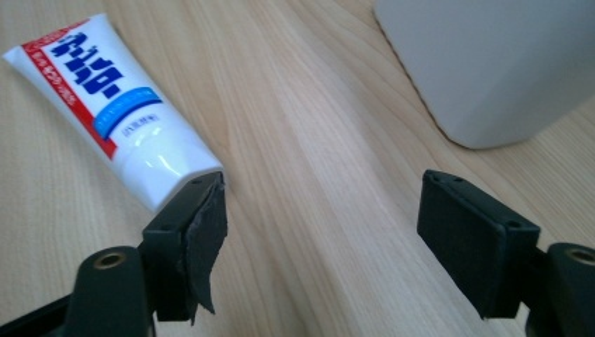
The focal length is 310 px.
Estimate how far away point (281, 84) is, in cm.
19.5
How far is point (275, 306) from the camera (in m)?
0.136
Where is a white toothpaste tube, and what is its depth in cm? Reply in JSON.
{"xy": [79, 65], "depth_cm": 15.6}
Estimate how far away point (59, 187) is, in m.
0.152
